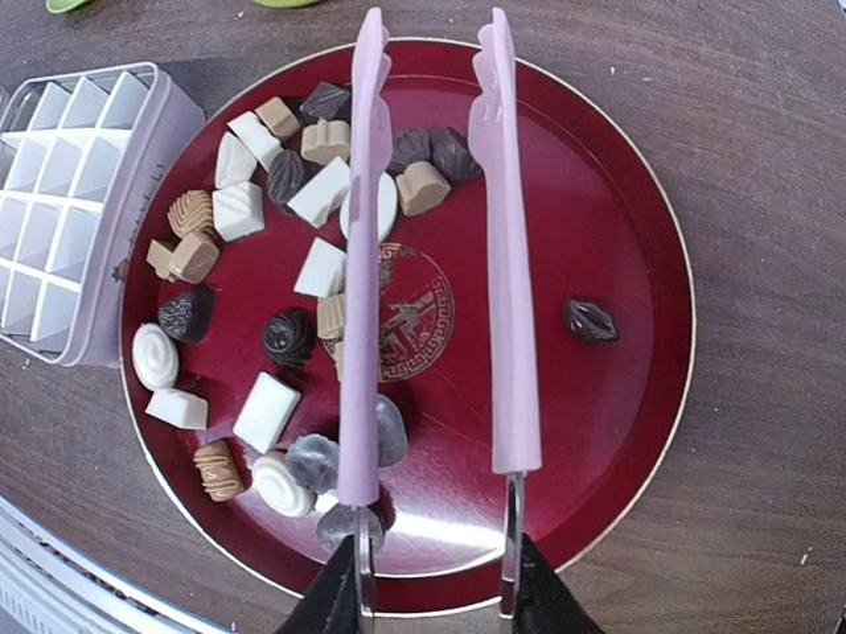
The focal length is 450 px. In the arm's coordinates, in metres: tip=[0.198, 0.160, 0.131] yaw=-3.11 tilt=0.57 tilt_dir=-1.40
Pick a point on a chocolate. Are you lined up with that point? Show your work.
Chocolate: pixel (288, 333)
Where the gripper would land: (458, 462)
Error right in the image ≈ -0.079 m
Error up in the image ≈ 0.064 m
Image right, in the arm's axes = (cos(yaw), sin(yaw)) = (cos(-3.11), sin(-3.11)) = (-1.000, -0.032)
Image up, in the arm's axes = (-sin(yaw), cos(yaw)) = (0.032, -1.000)
Move = error right × image right + error up × image up = -0.079 × (-1.000, -0.032) + 0.064 × (0.032, -1.000) = (0.081, -0.061) m
Target = tip + move = (0.198, 0.160) + (0.081, -0.061) = (0.279, 0.099) m
Length of the move = √(0.081² + (-0.061)²) = 0.101 m
Lined up (within 0.02 m)? 0.101 ≥ 0.02, so no
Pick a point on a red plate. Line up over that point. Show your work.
Red plate: pixel (606, 245)
Where the gripper would land: (458, 462)
Error right in the image ≈ 0.078 m
Error up in the image ≈ 0.107 m
Image right, in the arm's axes = (cos(yaw), sin(yaw)) = (cos(-3.11), sin(-3.11)) = (-1.000, -0.032)
Image up, in the arm's axes = (-sin(yaw), cos(yaw)) = (0.032, -1.000)
Move = error right × image right + error up × image up = 0.078 × (-1.000, -0.032) + 0.107 × (0.032, -1.000) = (-0.075, -0.109) m
Target = tip + move = (0.198, 0.160) + (-0.075, -0.109) = (0.123, 0.051) m
Length of the move = √((-0.075)² + (-0.109)²) = 0.132 m
Lined up before moving (within 0.02 m)? 0.132 ≥ 0.02, so no
